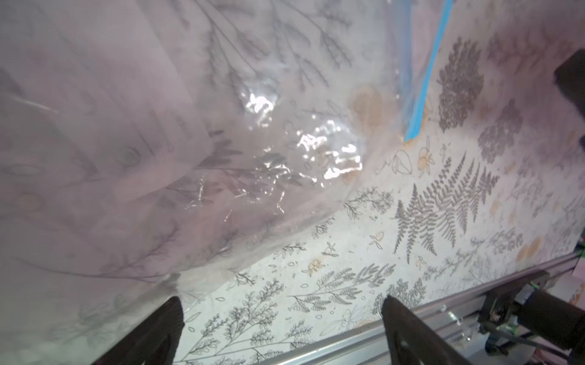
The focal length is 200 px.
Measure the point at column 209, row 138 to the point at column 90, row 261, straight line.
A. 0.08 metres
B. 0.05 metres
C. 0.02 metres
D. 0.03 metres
A.
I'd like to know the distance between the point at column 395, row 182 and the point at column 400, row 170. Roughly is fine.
0.01 metres.
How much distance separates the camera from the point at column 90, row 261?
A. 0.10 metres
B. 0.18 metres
A.
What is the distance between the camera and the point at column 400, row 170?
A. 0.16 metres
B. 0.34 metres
A.
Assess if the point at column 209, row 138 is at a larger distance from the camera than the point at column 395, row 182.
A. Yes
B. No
B.
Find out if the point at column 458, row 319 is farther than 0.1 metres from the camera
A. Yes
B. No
A.
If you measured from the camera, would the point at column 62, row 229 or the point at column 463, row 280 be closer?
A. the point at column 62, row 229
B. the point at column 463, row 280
A.
